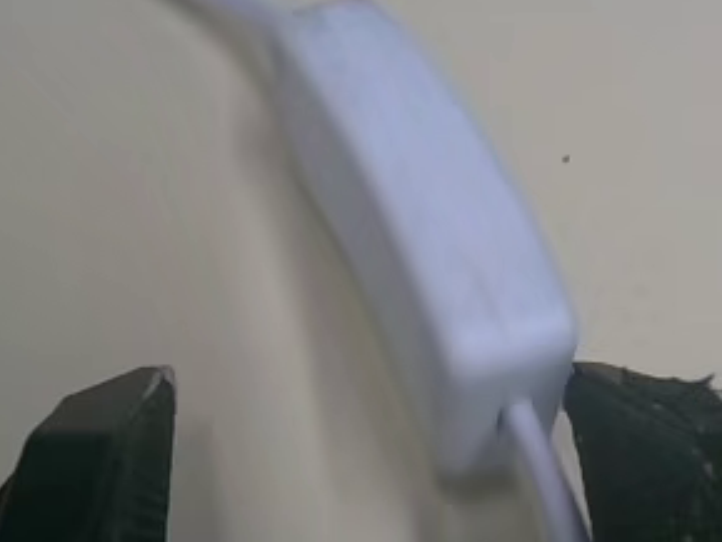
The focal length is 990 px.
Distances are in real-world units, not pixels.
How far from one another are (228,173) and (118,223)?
0.017 metres

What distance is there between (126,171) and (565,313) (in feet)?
0.222

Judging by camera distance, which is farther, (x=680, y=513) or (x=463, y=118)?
(x=463, y=118)

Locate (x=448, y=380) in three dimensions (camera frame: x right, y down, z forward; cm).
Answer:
(0.8, 1.1, 9.5)

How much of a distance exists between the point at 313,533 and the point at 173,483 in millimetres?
20

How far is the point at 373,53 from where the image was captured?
4.56 inches

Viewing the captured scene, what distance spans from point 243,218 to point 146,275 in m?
0.016

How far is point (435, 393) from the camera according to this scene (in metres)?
0.100

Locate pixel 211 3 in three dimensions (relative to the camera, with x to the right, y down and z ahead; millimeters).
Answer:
(-23, -41, 152)

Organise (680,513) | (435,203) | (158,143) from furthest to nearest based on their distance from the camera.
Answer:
(158,143), (435,203), (680,513)

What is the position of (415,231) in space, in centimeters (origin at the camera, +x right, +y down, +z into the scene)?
(0.5, -0.4, 10.0)

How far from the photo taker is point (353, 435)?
11.9 centimetres

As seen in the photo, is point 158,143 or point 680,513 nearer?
point 680,513

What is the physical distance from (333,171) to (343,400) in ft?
0.094

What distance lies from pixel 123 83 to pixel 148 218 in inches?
0.96

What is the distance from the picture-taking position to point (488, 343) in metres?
0.093

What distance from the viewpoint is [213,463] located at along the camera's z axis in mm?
116

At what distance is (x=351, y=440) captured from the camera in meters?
0.119

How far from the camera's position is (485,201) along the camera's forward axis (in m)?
0.102

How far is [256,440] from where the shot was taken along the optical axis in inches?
4.64

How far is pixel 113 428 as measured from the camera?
7.8cm

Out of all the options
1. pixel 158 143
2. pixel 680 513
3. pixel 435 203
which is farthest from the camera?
pixel 158 143

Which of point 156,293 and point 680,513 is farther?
point 156,293
